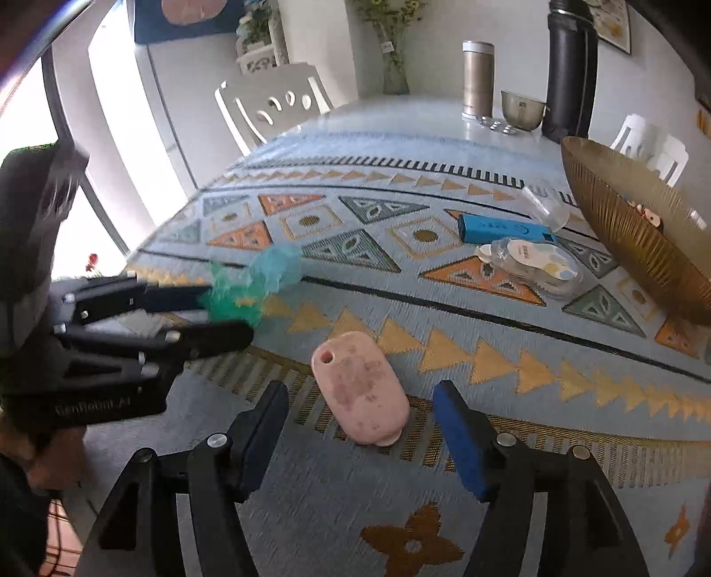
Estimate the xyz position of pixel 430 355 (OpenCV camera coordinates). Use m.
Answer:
(0.037, 0.021, 0.137)

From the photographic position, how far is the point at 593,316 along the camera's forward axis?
0.14m

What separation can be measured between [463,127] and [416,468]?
52.4 cm

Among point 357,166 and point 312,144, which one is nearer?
point 357,166

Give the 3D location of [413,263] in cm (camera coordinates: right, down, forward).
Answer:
(3.7, -3.5, 17.8)

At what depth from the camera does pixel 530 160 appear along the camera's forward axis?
0.952 feet

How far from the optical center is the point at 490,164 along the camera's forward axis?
27.3cm

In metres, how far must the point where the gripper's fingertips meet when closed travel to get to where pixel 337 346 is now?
0.02

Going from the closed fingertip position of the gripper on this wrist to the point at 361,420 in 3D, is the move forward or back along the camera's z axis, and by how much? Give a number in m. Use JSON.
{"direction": "back", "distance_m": 0.020}

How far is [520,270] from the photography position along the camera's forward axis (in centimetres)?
15.3

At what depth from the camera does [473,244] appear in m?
0.18

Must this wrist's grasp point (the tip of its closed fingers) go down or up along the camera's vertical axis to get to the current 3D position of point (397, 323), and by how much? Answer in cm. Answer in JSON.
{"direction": "up", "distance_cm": 3.2}

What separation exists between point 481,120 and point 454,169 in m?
0.31

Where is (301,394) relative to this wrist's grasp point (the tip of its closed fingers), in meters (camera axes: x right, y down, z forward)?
(-0.030, 0.003, 0.002)

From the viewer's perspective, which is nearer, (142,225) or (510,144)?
(510,144)

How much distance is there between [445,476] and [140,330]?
0.767ft

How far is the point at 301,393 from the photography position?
0.13 meters

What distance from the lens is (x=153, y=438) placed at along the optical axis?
0.388 feet

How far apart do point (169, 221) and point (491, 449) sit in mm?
391

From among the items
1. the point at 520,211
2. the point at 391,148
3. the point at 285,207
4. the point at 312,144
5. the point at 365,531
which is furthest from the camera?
the point at 312,144

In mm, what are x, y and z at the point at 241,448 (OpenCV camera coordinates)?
(-34, 39, 68)

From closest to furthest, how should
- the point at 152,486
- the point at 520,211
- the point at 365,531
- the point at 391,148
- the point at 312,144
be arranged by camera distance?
the point at 152,486, the point at 365,531, the point at 520,211, the point at 391,148, the point at 312,144

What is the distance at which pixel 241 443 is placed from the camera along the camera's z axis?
7.0 centimetres

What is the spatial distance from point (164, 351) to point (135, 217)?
1520mm

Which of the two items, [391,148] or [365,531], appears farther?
[391,148]

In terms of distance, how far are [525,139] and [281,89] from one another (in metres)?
0.63

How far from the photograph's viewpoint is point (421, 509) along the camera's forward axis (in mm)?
92
